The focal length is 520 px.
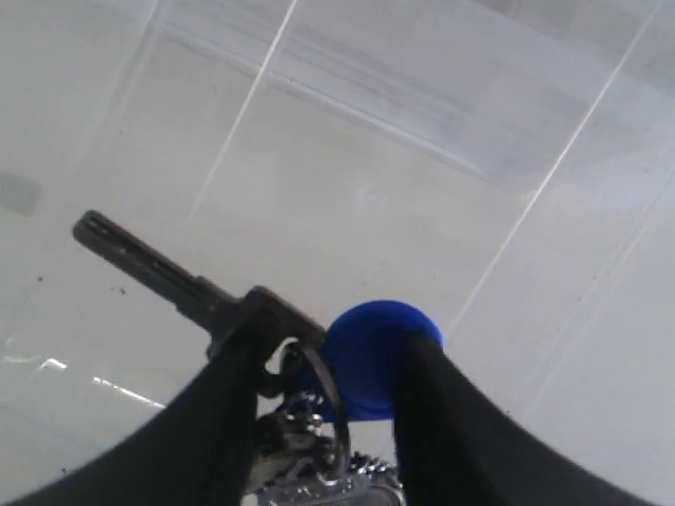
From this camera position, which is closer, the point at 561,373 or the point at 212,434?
the point at 212,434

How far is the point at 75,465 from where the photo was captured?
22.5 centimetres

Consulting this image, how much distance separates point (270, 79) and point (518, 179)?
136mm

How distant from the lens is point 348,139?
0.257 m

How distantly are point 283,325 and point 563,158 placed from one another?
217mm

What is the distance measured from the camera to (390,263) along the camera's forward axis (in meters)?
0.256

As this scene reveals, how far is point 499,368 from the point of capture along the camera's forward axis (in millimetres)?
259

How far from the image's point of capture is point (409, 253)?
0.845 feet

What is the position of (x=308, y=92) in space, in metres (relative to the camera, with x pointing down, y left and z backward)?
(-0.068, 0.014, -0.255)

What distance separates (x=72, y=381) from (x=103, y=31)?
0.521 feet

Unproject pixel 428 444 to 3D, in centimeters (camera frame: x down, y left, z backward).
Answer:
(3.0, -1.3, -7.4)

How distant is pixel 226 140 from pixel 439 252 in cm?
11.8

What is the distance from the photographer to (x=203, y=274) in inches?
9.48

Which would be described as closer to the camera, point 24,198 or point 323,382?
point 323,382

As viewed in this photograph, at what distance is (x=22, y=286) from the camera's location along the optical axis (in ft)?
0.749

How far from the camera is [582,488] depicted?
0.206ft

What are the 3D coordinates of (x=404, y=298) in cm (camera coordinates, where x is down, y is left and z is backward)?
(3.3, -3.4, -25.5)

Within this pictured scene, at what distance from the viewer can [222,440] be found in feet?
0.249

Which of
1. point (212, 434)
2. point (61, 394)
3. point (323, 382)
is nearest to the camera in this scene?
point (212, 434)

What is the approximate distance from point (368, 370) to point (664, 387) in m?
0.233

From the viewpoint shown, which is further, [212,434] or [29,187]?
[29,187]

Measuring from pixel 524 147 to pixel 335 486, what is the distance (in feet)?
0.701

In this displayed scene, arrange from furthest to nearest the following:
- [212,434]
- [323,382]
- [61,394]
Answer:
[61,394], [323,382], [212,434]
